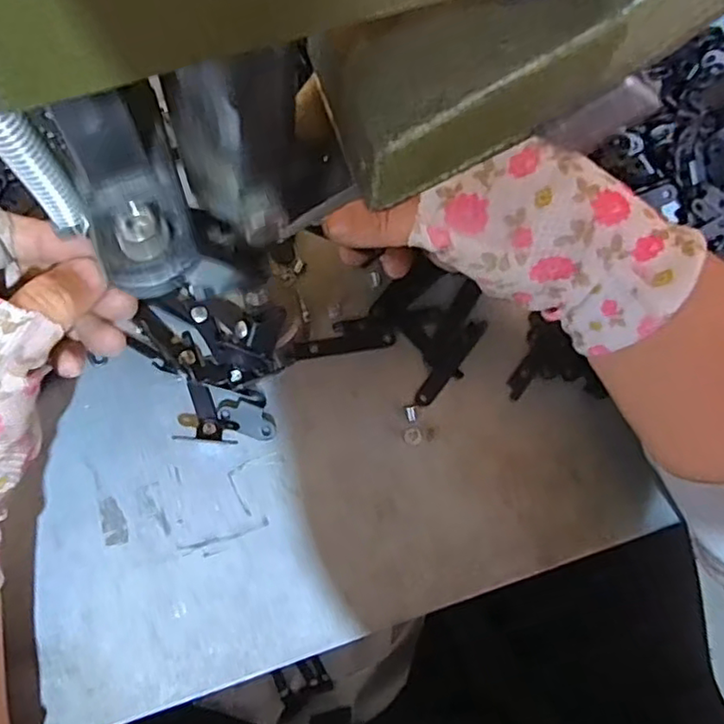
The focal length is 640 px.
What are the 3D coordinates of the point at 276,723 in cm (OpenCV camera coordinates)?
(-7.4, 29.7, 52.9)

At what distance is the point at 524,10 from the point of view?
121mm

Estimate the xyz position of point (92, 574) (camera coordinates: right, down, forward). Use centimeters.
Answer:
(-12.2, 9.4, 27.6)

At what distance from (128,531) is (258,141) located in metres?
0.20

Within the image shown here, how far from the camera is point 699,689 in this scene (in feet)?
1.50

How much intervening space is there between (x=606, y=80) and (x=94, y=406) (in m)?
0.26

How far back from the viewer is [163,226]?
15.7 centimetres

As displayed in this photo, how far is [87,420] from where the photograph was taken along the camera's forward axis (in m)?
0.29

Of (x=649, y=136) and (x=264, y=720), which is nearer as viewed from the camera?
(x=649, y=136)

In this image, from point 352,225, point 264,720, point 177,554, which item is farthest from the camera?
point 264,720

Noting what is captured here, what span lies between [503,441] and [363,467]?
0.07 metres

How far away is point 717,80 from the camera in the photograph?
0.34 m

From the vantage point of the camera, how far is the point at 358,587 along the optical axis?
28.7 centimetres

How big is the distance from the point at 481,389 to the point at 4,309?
214mm

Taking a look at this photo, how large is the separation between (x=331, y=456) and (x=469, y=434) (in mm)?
67

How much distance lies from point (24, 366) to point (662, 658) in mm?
434

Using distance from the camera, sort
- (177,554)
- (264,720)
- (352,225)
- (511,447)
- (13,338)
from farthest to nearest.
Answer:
(264,720) > (511,447) > (177,554) > (352,225) > (13,338)

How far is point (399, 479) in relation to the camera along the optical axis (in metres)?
0.30

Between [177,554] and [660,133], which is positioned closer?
[177,554]

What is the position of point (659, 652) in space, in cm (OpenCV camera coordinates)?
(19.1, 19.0, 44.8)

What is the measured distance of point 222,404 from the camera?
0.30m

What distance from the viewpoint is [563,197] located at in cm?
22.9
